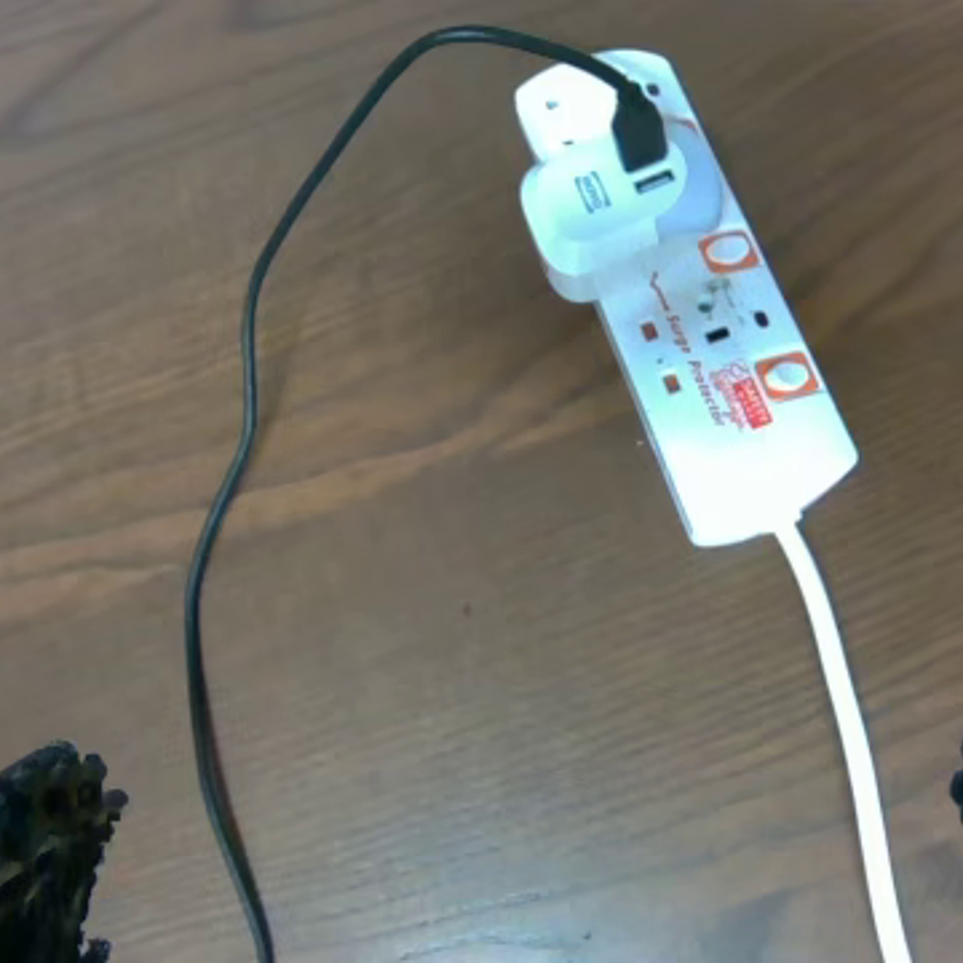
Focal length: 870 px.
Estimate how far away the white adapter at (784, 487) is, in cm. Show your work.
True span: about 6.5 cm
Endpoints: (689, 534), (855, 453)
Span in the image = sqrt((855 - 689)^2 + (534 - 453)^2) = 185 px
Distance = focal length * true span / span in the image = 870 * 6.5 / 185 = 30.6 cm
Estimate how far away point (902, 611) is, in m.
0.31
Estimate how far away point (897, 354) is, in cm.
33.5
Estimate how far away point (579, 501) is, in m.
0.34
